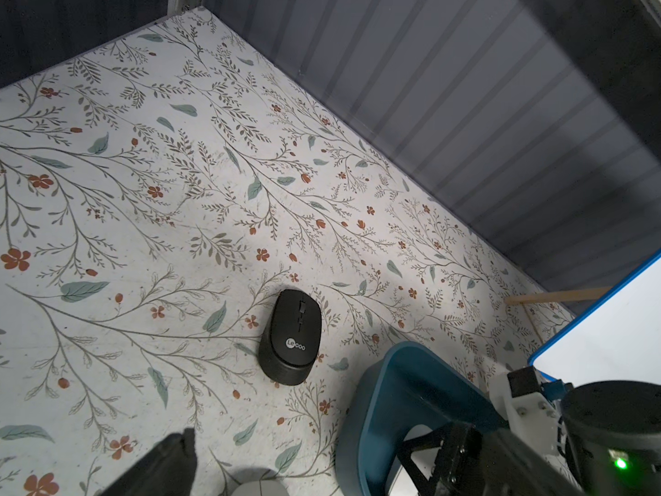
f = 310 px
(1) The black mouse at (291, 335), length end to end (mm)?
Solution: 94 mm
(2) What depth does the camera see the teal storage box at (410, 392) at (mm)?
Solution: 389 mm
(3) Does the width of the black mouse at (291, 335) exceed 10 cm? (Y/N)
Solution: N
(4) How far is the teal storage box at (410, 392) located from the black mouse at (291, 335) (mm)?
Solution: 179 mm
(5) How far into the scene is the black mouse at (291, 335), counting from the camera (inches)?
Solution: 12.2 in
